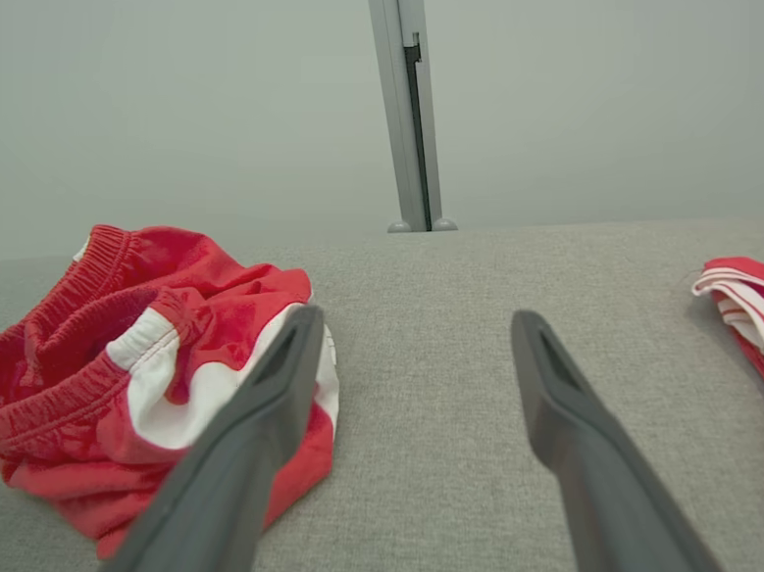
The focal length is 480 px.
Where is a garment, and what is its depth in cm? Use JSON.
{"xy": [100, 382], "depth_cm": 18.4}
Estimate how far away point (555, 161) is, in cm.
67.4
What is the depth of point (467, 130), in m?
0.670
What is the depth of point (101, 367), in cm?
18.4
